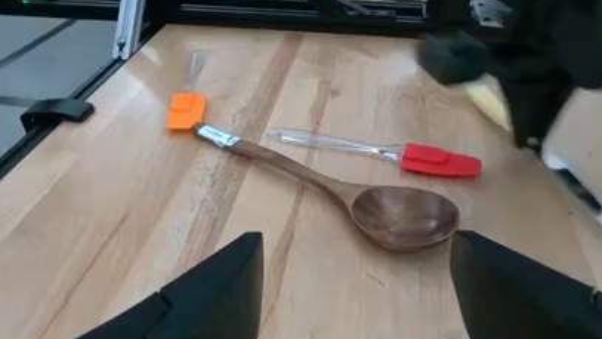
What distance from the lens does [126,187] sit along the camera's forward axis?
0.354m

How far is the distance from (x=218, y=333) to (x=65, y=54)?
270.4 centimetres

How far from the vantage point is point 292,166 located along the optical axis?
36.0 cm

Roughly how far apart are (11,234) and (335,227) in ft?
0.698

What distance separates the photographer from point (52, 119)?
429 millimetres

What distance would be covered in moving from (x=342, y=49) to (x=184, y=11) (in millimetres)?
212

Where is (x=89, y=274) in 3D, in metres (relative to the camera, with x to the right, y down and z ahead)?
(-0.127, 0.063, 0.288)

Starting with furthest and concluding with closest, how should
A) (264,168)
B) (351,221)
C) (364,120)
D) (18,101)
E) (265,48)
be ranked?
(18,101) → (265,48) → (364,120) → (264,168) → (351,221)

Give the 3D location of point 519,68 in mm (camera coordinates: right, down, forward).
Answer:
(149, -68, 321)

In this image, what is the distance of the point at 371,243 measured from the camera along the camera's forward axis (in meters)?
0.307

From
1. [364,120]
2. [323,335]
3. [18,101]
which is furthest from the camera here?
[18,101]

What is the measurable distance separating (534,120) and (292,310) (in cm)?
23.0

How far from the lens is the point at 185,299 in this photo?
0.236 feet

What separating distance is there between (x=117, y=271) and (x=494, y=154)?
0.962 ft

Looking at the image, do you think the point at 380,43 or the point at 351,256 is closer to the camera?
the point at 351,256

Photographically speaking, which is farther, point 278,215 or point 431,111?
point 431,111

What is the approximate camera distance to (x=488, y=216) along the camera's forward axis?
1.073ft

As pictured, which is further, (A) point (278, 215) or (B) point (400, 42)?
(B) point (400, 42)

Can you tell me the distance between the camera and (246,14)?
599mm

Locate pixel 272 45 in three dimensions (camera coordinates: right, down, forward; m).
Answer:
(-0.033, -0.145, 0.562)

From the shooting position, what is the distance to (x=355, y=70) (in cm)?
51.1

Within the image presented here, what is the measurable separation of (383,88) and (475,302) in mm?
402

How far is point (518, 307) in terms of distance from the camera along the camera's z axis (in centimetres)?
7.7
